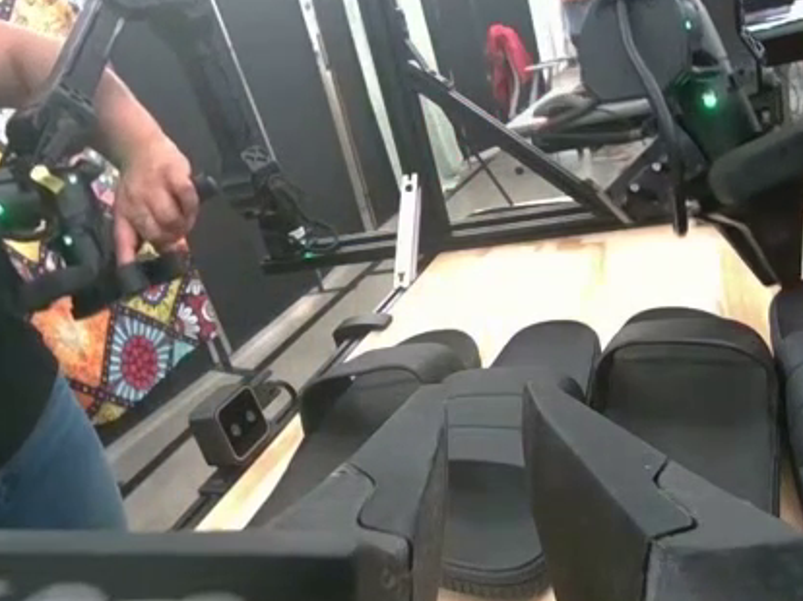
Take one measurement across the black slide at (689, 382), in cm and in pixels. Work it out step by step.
Physical size ≈ 10.3 cm
Opposite edges: (613, 341), (776, 430)
Apparent size = √((776 − 613)² + (430 − 341)²) = 186 px
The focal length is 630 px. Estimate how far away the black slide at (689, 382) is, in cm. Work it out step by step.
Distance = focal length × physical size / apparent size = 630 × 10.3 / 186 = 34.9 cm
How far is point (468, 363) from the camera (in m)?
0.465
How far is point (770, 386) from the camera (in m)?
0.340
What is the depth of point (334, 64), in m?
3.491
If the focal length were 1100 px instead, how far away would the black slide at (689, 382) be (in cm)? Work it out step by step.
Distance = focal length × physical size / apparent size = 1100 × 10.3 / 186 = 60.9 cm
